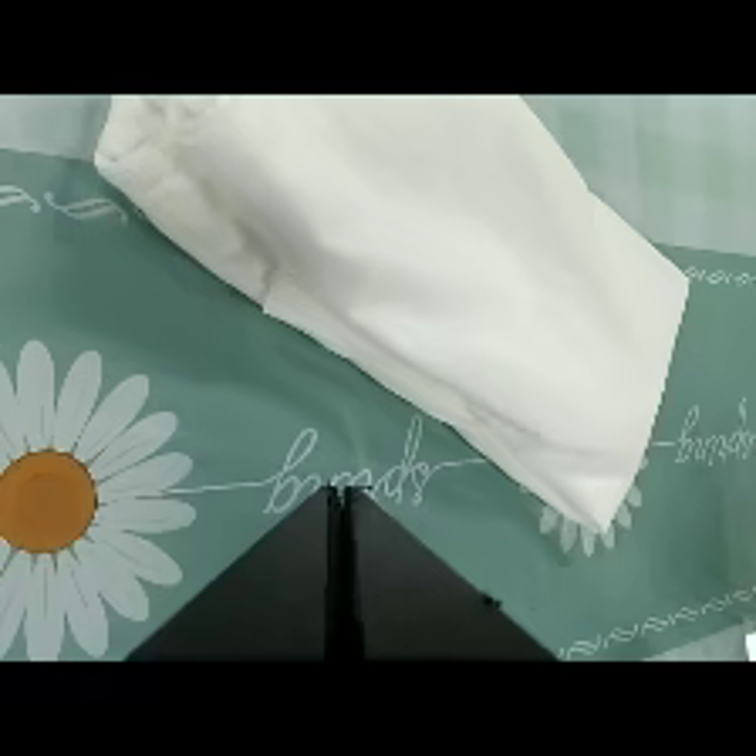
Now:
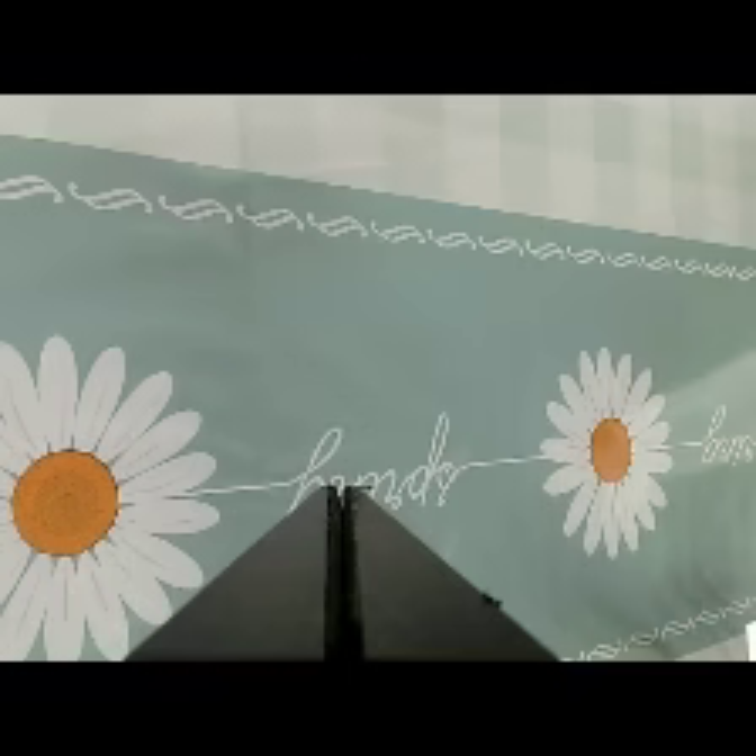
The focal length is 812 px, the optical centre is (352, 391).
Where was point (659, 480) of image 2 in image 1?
[634, 480]
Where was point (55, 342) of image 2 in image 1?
[32, 346]
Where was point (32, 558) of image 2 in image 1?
[11, 555]
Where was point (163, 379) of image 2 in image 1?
[139, 382]
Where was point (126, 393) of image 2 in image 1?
[102, 396]
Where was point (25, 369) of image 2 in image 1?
[5, 373]
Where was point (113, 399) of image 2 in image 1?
[89, 402]
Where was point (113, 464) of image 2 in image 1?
[90, 464]
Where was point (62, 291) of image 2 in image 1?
[39, 298]
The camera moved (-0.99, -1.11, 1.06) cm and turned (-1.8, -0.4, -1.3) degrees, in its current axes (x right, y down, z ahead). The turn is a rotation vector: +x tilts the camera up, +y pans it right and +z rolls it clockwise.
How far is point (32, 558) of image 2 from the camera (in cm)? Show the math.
Same point in image 1: (11, 555)
Lens distortion: small
Without the rotation = (11, 555) rotated by (1.8, 0.4, 1.3) degrees = (16, 521)
Shift in y = 521 - 558 = -37 px
Pixels from centre = 521 - 391 = 130 px
Depth = (focal length * move down - pixels from centre * move ahead) / shift = (812 * (-1.11) - 130 * 1.06) / (-37) = (-901.32 - 137.8) / (-37) = -1039.12 / (-37) = 28.1 cm
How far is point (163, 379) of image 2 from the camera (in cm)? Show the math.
Same point in image 1: (139, 382)
Lens distortion: small
Without the rotation = (139, 382) rotated by (1.8, 0.4, 1.3) degrees = (145, 352)
Shift in y = 352 - 379 = -27 px
Pixels from centre = 352 - 391 = -39 px
Depth = (focal length * move down - pixels from centre * move ahead) / shift = (812 * (-1.11) - (-39) * 1.06) / (-27) = (-901.32 - (-41.34)) / (-27) = -859.98 / (-27) = 31.9 cm
